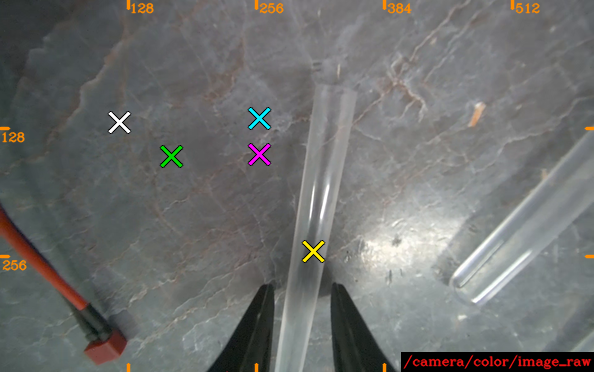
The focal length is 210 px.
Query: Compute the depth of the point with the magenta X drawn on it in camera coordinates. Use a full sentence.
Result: The point with the magenta X drawn on it lies at roughly 8.8 centimeters from the camera.
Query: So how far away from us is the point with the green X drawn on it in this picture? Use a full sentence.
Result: Relative to the camera, the point with the green X drawn on it sits at a depth of 8.9 centimeters.
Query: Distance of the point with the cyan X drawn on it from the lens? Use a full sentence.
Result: The distance from the camera to the point with the cyan X drawn on it is 8.5 centimeters.
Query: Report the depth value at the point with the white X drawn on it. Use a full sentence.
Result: The depth of the point with the white X drawn on it is 8.7 centimeters.
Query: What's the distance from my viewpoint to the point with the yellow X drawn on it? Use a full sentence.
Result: The camera depth at the point with the yellow X drawn on it is 9.4 centimeters.
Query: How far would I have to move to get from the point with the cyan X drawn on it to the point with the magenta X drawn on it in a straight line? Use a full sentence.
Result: From the point with the cyan X drawn on it to the point with the magenta X drawn on it it is 1.4 centimeters.
